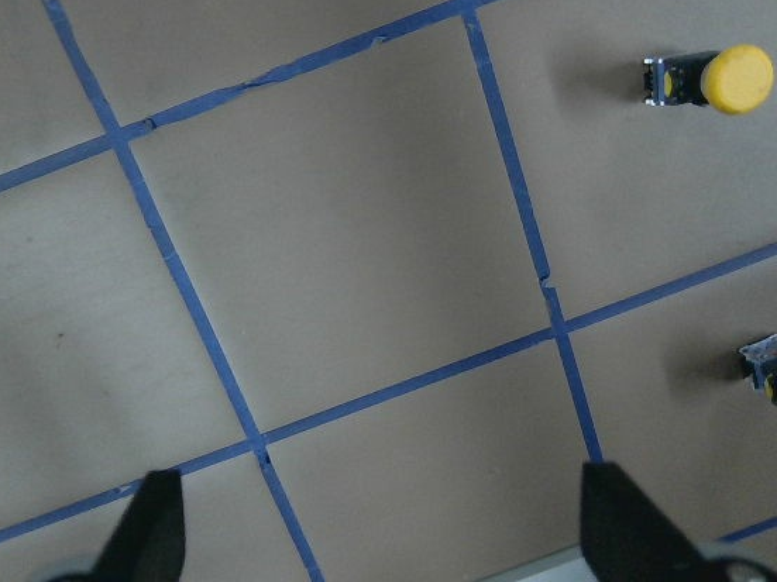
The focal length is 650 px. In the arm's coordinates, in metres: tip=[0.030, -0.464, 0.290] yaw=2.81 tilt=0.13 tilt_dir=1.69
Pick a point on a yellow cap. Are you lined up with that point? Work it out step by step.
Yellow cap: pixel (738, 81)
Where the gripper would land: (322, 241)
Error right in the picture ≈ 0.230 m
Error up in the picture ≈ 0.100 m
Picture right, in the arm's axes = (cos(yaw), sin(yaw)) = (cos(2.81), sin(2.81)) = (-0.946, 0.326)
Picture up, in the arm's axes = (-sin(yaw), cos(yaw)) = (-0.326, -0.946)
Move = error right × picture right + error up × picture up = 0.230 × (-0.946, 0.326) + 0.100 × (-0.326, -0.946) = (-0.250, -0.020) m
Goal = tip + move = (0.030, -0.464) + (-0.250, -0.020) = (-0.220, -0.484) m
Length of the move = √((-0.250)² + (-0.020)²) = 0.251 m
Lined up (within 0.02 m)? 0.251 ≥ 0.02, so no
